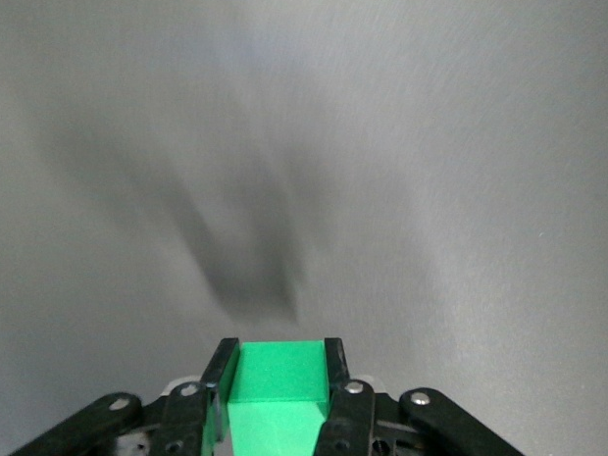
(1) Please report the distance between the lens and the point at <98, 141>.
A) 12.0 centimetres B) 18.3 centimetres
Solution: B)
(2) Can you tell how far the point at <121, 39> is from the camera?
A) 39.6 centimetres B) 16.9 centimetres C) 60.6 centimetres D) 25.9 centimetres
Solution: B)
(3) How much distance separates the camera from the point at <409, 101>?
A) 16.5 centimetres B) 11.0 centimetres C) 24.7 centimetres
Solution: A)
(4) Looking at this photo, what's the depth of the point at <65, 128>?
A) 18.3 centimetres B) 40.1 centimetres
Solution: A)
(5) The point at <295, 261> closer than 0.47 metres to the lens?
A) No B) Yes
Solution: B)
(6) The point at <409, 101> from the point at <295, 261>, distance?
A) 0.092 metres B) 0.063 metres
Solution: A)
